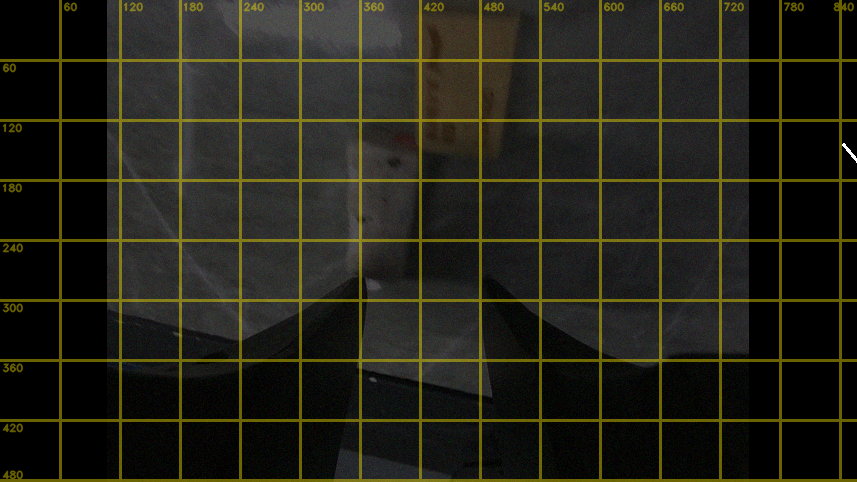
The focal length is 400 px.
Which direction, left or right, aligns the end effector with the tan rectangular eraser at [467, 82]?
Right.
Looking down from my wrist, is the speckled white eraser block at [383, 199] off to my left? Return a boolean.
True
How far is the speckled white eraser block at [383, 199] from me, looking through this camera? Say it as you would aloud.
Five inches.
